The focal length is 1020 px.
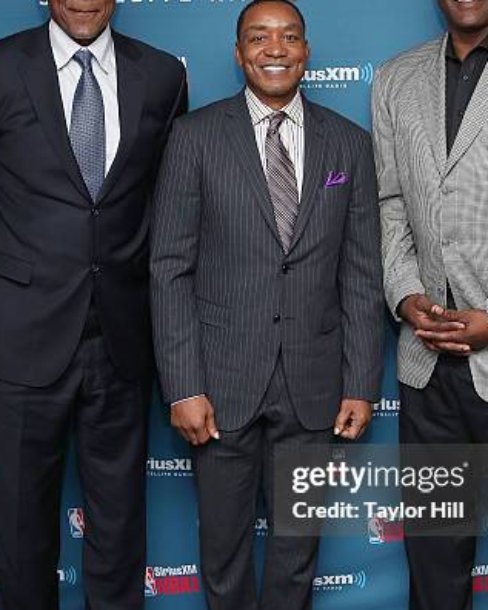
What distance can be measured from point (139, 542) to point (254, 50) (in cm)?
131

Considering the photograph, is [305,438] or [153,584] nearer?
[305,438]

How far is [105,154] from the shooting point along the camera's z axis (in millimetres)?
2392

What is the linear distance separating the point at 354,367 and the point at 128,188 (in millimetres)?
697

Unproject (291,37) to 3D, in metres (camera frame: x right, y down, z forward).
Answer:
(0.11, -0.62, 2.36)

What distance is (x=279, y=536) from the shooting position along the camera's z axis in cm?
259

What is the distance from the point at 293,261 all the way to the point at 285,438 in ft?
1.48

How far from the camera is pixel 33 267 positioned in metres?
2.38

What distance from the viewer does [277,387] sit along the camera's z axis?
2449 millimetres

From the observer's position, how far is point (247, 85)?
249cm

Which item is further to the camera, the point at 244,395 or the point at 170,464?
the point at 170,464

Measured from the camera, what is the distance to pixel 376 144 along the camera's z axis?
102 inches

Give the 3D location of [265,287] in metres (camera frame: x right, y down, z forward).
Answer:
(0.05, -0.04, 2.39)

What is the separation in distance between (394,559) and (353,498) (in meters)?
0.25

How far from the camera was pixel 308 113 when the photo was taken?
8.13ft

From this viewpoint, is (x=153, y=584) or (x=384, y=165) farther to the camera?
(x=153, y=584)

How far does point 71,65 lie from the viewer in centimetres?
241

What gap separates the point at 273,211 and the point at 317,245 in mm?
136

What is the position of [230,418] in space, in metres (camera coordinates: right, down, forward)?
(-0.03, 0.27, 2.45)

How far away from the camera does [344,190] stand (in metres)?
2.43

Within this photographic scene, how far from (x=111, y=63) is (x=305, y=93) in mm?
589
